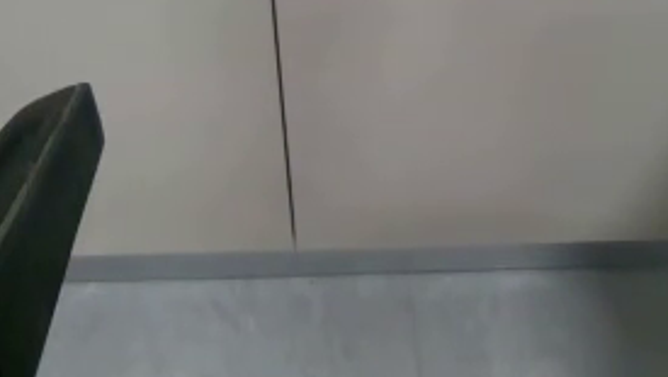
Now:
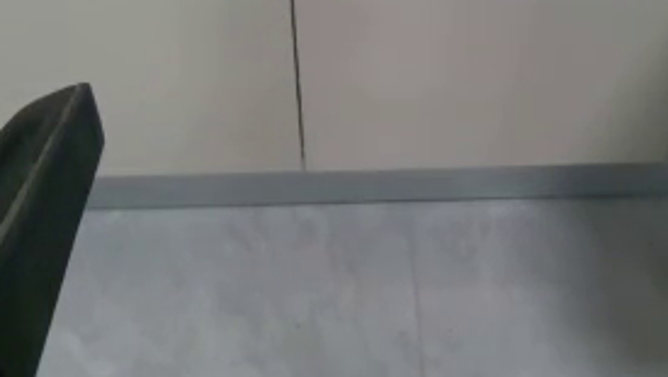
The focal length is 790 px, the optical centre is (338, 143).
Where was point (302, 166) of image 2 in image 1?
[293, 246]
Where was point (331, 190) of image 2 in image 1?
[327, 262]
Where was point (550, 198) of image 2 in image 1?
[566, 268]
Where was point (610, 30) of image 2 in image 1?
[641, 103]
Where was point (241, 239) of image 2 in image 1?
[228, 318]
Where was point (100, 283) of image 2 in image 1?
[72, 371]
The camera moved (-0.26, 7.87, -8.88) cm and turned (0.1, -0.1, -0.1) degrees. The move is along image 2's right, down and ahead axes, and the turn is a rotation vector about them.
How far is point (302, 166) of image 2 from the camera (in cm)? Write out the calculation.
In image 1: (293, 246)
Lens distortion: small
Without the rotation = (293, 246) rotated by (-0.1, 0.1, 0.1) degrees = (294, 247)
Shift in y = 247 - 166 = 81 px
Pixels from centre = 247 - 143 = 104 px
Depth = (focal length · move down - pixels from centre · move ahead) / shift = (790 · 7.87 - 104 · (-8.88)) / 81 = (6217.3 - (-923.52)) / 81 = 7140.82 / 81 = 88.2 cm
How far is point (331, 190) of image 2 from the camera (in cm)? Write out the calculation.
In image 1: (327, 262)
Lens distortion: small
Without the rotation = (327, 262) rotated by (-0.1, 0.1, 0.1) degrees = (328, 263)
Shift in y = 263 - 190 = 73 px
Pixels from centre = 263 - 143 = 120 px
Depth = (focal length · move down - pixels from centre · move ahead) / shift = (790 · 7.87 - 120 · (-8.88)) / 73 = (6217.3 - (-1065.6)) / 73 = 7282.9 / 73 = 99.8 cm
